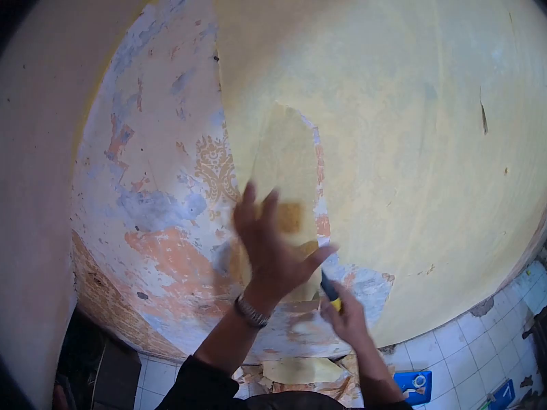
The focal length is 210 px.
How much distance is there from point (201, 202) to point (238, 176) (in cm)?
10.5

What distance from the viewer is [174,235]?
1.552 ft

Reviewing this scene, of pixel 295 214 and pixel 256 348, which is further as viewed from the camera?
pixel 256 348

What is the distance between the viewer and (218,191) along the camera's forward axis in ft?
1.33

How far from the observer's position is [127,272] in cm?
57.0

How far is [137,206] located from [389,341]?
150.1cm

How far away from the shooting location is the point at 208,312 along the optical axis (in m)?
0.67

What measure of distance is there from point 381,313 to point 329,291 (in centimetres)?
62.2

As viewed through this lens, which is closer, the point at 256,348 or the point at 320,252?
the point at 320,252

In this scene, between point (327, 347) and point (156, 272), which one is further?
point (327, 347)

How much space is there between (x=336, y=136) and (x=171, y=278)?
603 mm

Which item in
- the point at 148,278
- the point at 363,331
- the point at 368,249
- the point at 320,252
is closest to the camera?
the point at 320,252

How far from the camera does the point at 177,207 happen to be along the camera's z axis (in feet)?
1.41

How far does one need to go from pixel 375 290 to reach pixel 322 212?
433 millimetres

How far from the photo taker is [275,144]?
340mm

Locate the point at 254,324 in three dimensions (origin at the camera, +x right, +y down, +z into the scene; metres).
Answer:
(-0.032, 0.184, 0.286)

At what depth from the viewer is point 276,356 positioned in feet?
3.44

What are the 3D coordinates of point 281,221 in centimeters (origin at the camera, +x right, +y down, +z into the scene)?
(1.3, 2.8, 35.7)

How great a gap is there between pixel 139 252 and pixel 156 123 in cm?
37.9

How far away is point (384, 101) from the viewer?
31.5 cm

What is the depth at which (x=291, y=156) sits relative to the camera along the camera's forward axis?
324mm

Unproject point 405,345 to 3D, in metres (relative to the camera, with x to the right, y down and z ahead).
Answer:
(1.026, 1.123, 1.137)

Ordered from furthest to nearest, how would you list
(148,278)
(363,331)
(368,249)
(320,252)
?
(148,278), (368,249), (363,331), (320,252)
